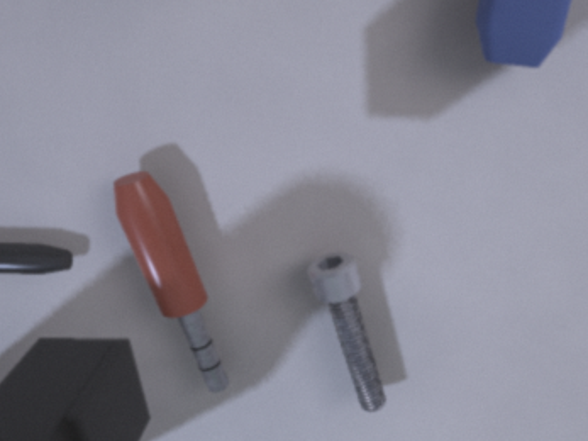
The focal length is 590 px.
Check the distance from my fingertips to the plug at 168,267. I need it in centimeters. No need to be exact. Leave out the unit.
7
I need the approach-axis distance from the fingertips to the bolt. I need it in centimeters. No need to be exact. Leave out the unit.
5
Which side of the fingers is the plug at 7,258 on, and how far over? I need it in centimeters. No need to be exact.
left: 10
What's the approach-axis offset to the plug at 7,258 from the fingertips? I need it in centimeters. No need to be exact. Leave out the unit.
5
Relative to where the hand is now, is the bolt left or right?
left
